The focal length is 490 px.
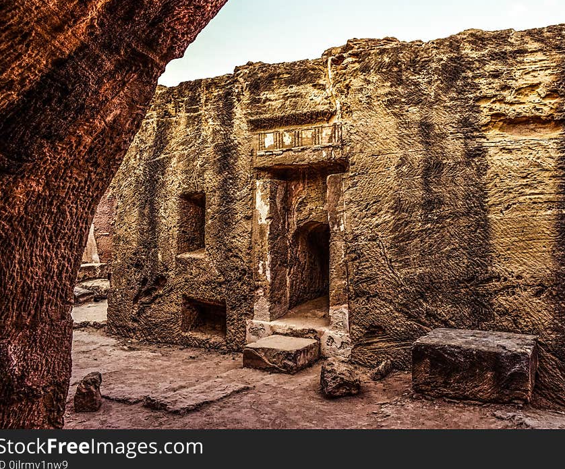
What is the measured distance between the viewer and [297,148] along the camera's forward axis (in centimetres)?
568

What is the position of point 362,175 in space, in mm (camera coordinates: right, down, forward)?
(841, -625, 5162)

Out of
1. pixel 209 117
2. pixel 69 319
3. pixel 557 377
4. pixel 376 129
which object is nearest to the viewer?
pixel 69 319

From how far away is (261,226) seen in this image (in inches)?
229

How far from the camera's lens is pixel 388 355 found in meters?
4.96

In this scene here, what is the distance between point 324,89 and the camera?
555 cm

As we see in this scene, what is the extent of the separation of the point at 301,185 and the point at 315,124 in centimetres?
77

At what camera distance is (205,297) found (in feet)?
20.2

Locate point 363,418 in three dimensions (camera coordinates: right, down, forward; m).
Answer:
(0.62, 1.41, 3.78)

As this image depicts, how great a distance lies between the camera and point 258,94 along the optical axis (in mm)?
5944

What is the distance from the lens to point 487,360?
12.2 ft

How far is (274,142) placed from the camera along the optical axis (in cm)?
581

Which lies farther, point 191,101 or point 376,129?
point 191,101

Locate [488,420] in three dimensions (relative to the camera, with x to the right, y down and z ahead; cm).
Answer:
(147, 132, 351)

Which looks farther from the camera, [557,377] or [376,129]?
[376,129]

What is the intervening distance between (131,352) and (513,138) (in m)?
4.93

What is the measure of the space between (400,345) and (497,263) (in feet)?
4.01

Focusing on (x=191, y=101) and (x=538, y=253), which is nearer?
(x=538, y=253)

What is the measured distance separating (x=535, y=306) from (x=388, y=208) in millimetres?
1618

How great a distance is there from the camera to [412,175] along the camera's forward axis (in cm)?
494

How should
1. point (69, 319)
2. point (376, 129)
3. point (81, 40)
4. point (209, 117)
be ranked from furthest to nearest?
point (209, 117) → point (376, 129) → point (69, 319) → point (81, 40)

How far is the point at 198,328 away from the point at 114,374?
1452 mm
